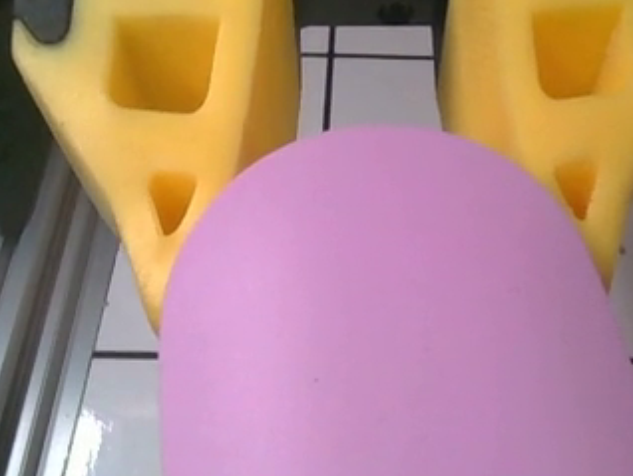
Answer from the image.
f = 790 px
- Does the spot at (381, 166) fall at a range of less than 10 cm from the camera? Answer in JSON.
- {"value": true}
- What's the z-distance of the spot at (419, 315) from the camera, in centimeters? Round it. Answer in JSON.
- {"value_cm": 7}
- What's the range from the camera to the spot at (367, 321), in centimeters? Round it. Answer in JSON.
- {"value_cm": 7}
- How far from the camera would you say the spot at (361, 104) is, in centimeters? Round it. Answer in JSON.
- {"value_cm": 45}
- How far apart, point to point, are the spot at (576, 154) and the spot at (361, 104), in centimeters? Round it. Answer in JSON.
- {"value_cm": 37}
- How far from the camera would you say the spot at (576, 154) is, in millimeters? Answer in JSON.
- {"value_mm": 80}
